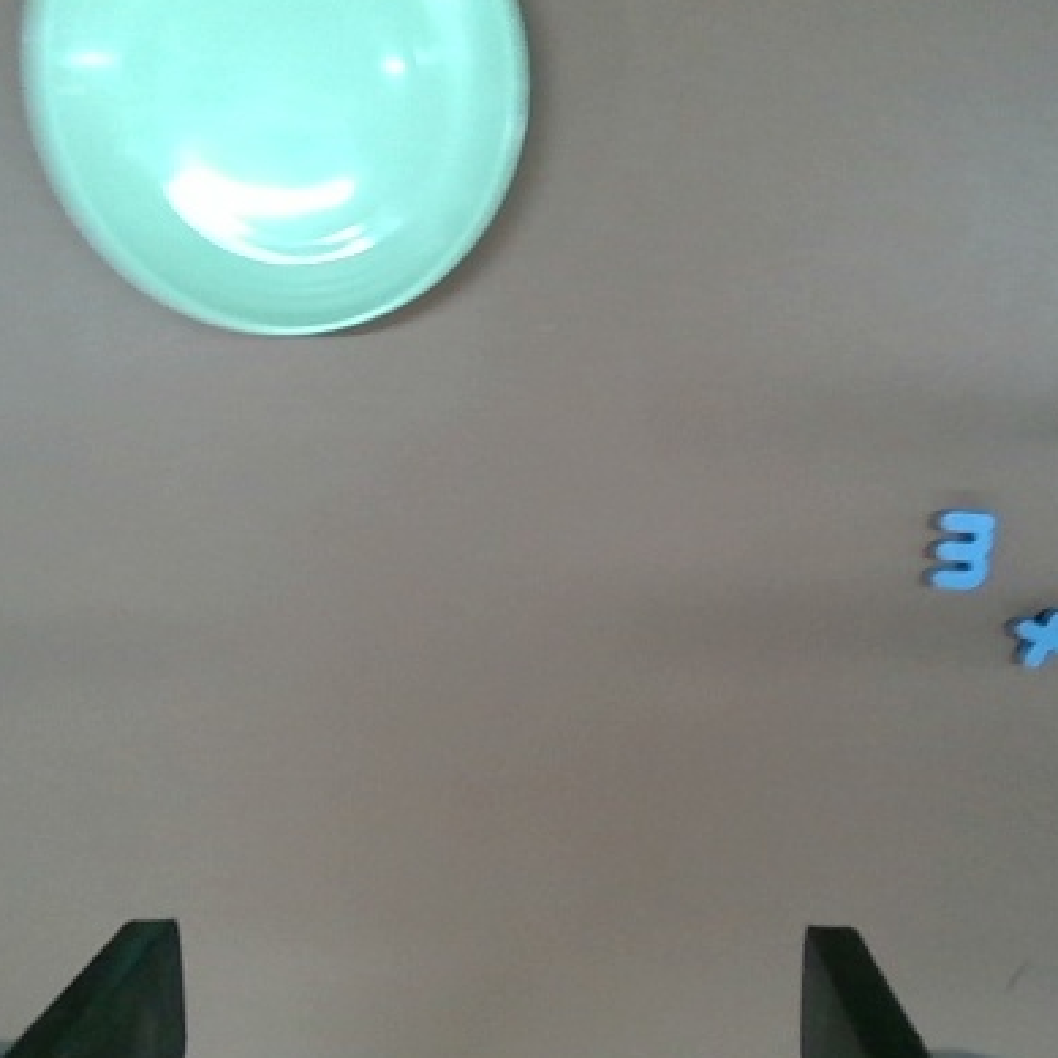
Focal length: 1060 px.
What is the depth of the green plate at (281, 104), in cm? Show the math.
Real span ≈ 20.3 cm
Opposite edges: (33, 127), (523, 127)
Span in pixels = 523 − 33 = 490 px
Depth = focal length × real span / span in pixels = 1060 × 20.3 / 490 = 43.9 cm
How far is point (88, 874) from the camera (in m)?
0.54
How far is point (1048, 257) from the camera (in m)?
0.47
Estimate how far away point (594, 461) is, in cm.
48.8
